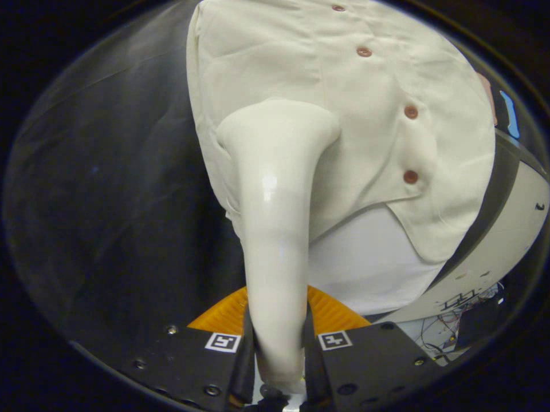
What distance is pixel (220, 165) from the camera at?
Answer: Estimated at 24.5 cm.
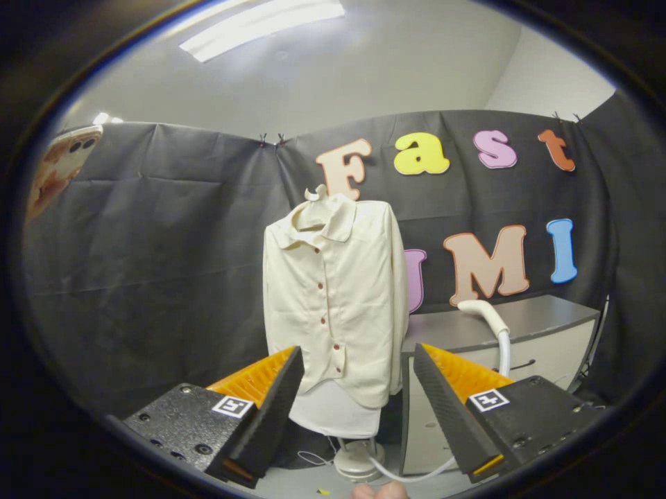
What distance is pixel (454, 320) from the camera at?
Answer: Estimated at 56.1 cm.
